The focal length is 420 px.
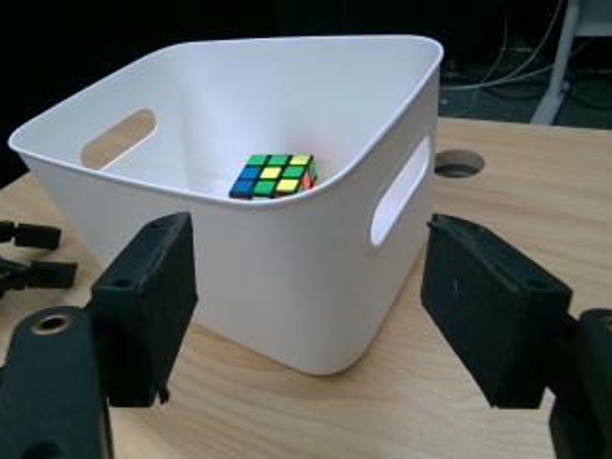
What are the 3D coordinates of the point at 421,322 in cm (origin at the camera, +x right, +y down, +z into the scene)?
(7.6, 6.2, 28.3)

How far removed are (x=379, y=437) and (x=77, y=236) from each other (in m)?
0.367

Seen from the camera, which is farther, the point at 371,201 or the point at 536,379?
the point at 371,201

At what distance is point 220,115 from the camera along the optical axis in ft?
1.294

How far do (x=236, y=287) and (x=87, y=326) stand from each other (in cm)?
15.6

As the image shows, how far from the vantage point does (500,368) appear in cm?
7.6

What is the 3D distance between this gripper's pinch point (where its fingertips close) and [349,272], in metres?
0.090

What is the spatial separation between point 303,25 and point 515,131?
1.381m

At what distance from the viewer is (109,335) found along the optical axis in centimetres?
6.8

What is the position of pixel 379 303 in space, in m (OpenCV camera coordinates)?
(0.043, 0.044, 0.250)

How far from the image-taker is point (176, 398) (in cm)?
27.0

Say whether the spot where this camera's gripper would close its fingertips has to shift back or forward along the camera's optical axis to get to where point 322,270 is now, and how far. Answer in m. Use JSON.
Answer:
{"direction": "forward", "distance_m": 0.077}

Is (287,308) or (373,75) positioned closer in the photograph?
(287,308)

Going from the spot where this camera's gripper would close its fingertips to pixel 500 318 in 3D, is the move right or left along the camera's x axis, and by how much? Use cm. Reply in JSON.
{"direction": "right", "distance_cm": 3.3}

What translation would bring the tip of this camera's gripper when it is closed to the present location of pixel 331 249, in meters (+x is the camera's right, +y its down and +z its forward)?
(0.010, 0.002, 0.071)

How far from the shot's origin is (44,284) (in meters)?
0.345

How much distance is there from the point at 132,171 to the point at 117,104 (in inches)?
2.33

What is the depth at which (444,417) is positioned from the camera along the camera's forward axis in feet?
0.771

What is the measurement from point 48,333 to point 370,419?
0.216 metres

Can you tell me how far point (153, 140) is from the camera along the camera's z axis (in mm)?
380

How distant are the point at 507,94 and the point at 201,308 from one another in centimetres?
187.2

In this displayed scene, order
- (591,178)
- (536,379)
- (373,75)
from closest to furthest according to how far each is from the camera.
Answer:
(536,379) < (373,75) < (591,178)

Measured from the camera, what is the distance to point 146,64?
1.172 ft

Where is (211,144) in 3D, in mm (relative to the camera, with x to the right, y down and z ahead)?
(-96, -86, 416)

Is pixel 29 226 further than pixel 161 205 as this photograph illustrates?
Yes

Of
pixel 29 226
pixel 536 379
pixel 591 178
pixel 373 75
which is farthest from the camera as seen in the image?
pixel 29 226

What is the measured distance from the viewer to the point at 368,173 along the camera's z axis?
0.182 meters
